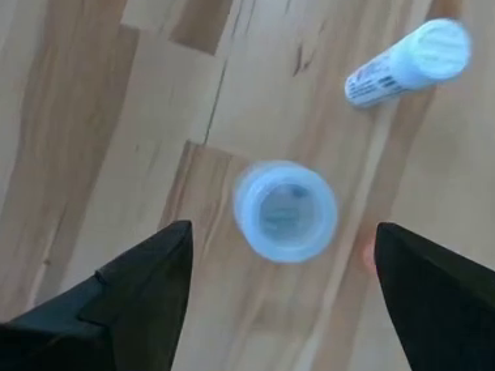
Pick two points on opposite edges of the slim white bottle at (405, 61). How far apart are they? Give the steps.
Physical span ≈ 1.6 cm
Endpoints: (399, 41), (415, 89)
Span in pixels = √((415 - 399)² + (89 - 41)²) = 51 px
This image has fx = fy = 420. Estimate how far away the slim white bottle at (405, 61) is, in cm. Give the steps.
Distance from the camera = focal length × physical span / span in pixels = 420 × 1.6 / 51 = 13.2 cm
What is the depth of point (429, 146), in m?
0.201
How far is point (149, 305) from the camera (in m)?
0.073
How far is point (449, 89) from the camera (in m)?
0.201
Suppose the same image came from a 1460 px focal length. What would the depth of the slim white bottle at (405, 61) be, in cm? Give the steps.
Distance from the camera = focal length × physical span / span in pixels = 1460 × 1.6 / 51 = 45.8 cm
